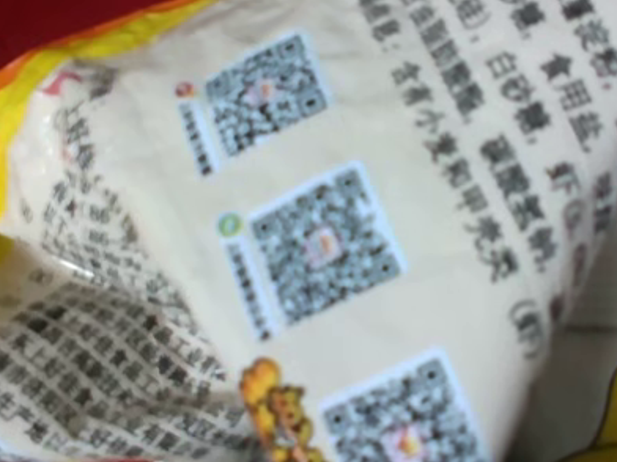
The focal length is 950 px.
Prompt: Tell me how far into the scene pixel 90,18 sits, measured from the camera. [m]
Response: 0.301

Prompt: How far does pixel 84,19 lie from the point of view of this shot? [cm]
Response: 30.1

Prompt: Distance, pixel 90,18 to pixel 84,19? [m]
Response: 0.002

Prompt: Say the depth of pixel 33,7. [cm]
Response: 30.3

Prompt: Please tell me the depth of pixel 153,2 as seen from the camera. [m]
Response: 0.297

